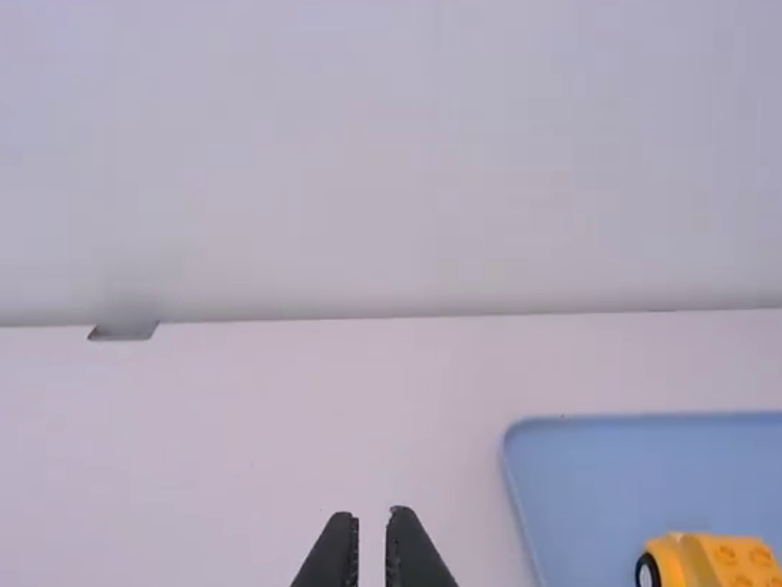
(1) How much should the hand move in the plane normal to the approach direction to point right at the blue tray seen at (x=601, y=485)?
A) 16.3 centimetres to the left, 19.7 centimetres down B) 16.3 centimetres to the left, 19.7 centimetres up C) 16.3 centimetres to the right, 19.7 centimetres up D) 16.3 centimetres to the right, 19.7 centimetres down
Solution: D) 16.3 centimetres to the right, 19.7 centimetres down
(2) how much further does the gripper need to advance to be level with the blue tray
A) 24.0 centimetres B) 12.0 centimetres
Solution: A) 24.0 centimetres
